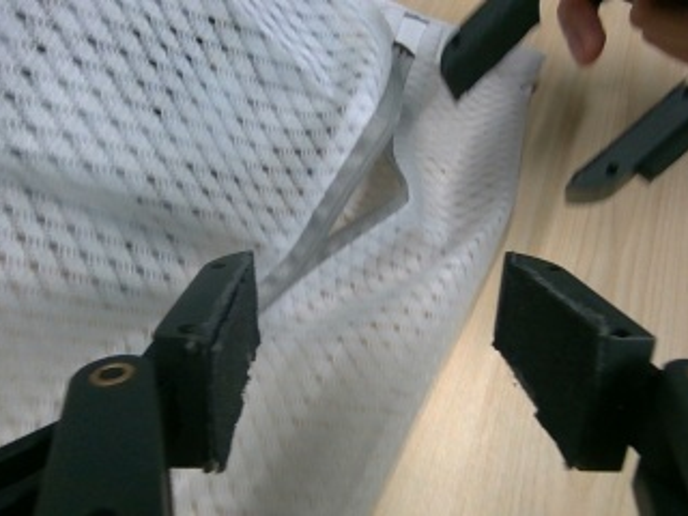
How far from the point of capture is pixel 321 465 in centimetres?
13.8

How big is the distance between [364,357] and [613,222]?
135 millimetres

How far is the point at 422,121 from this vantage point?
214mm

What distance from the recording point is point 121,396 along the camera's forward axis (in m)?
0.062

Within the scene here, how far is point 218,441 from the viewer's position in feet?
0.234

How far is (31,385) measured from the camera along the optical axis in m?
0.125

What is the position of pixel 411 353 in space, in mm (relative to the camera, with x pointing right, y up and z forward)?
(23, -33, 160)

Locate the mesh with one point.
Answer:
(97, 162)

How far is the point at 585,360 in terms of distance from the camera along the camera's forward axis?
0.072m

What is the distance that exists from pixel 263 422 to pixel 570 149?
0.627 ft

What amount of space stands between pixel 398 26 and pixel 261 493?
227mm

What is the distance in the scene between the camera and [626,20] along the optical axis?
29.9 centimetres

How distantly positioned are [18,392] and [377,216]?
0.418 feet

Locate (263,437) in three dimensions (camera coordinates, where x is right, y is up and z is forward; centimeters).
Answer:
(-2.4, -5.3, 13.8)

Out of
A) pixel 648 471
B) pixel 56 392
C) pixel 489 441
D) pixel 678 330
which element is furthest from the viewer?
pixel 678 330

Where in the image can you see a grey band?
(340, 198)

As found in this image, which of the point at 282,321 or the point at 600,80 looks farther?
the point at 600,80

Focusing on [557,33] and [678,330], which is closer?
[678,330]

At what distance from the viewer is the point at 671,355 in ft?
0.592
